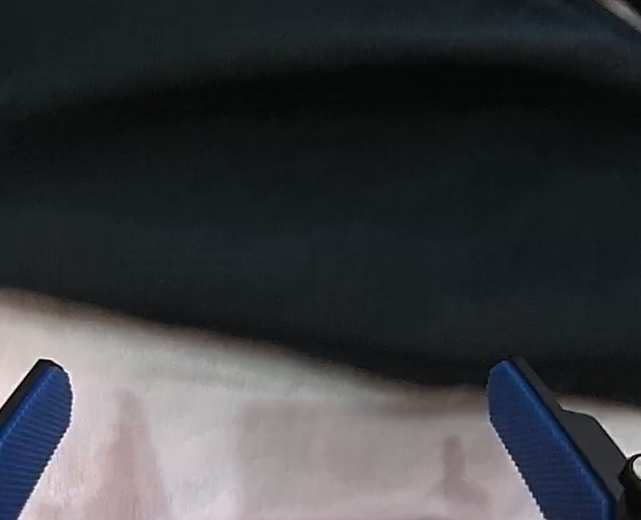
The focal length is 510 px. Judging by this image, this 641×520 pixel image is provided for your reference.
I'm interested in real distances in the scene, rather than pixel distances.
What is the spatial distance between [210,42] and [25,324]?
0.323 ft

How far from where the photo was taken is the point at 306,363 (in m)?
0.146

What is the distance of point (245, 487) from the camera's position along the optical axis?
13.7 centimetres

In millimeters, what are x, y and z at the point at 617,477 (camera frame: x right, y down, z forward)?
(49, 36, 67)

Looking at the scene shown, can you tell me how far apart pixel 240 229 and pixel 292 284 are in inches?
0.77

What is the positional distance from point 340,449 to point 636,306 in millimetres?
109

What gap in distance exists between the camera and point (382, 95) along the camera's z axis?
0.142 meters

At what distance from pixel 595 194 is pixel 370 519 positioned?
5.15 inches

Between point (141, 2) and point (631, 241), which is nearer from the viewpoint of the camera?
point (141, 2)

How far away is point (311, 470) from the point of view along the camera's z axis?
14.2 centimetres

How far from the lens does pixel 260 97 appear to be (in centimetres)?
13.3

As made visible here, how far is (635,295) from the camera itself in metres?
0.148

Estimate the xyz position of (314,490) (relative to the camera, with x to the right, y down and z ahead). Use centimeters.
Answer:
(-0.1, 7.0, 14.1)

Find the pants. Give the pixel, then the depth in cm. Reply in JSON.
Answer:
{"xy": [283, 83], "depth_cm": 13.4}

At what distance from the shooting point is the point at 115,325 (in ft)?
0.445

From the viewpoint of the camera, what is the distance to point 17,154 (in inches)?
4.87
